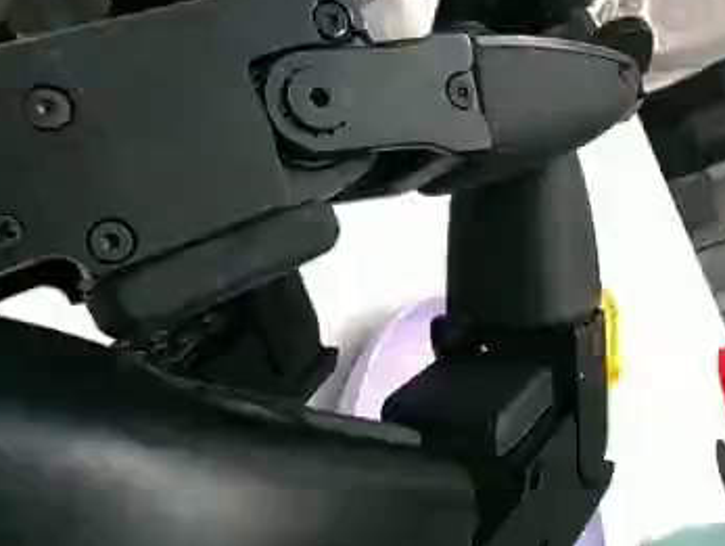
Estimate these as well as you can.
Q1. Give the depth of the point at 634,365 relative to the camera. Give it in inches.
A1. 22.1 in.

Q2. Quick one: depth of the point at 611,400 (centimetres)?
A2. 51.0 cm.

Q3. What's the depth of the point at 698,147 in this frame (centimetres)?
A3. 109.6 cm.

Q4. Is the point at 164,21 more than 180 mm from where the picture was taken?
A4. No.

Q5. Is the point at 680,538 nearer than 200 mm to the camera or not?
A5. No.

